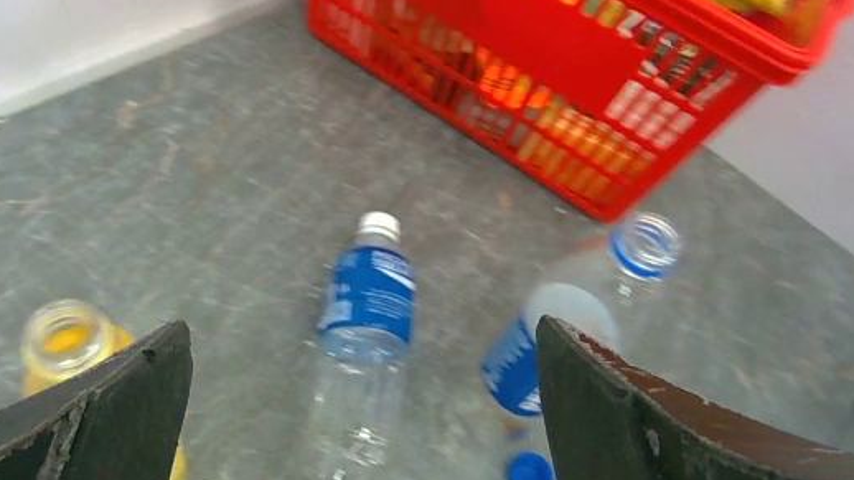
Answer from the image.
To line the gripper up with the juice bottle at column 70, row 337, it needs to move 11.2 centimetres to the left.
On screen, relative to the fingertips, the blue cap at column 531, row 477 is lower.
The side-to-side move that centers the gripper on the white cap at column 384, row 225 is 1.4 centimetres to the right.
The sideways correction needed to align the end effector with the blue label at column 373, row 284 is 0.5 centimetres to the right.
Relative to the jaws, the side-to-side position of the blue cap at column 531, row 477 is 11.8 centimetres to the right.
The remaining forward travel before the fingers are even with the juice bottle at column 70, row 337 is 5.2 centimetres.
